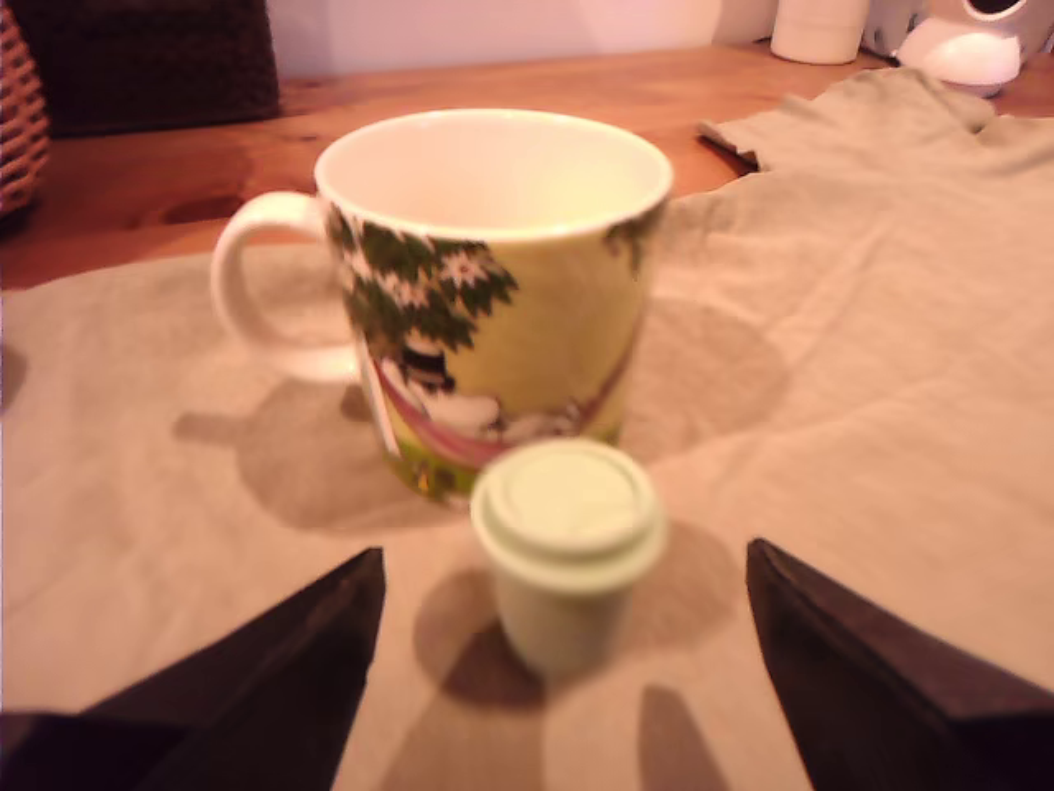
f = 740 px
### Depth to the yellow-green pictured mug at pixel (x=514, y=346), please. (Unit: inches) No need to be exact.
The camera is 6 inches from the yellow-green pictured mug at pixel (x=514, y=346).

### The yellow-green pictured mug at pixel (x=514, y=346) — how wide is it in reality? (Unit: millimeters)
Maybe 100 millimeters.

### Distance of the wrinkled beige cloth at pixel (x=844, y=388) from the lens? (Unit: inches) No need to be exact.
The wrinkled beige cloth at pixel (x=844, y=388) sits about 9 inches away.

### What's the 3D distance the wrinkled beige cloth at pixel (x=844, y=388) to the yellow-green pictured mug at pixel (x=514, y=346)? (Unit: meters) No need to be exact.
Looks like 0.13 meters.

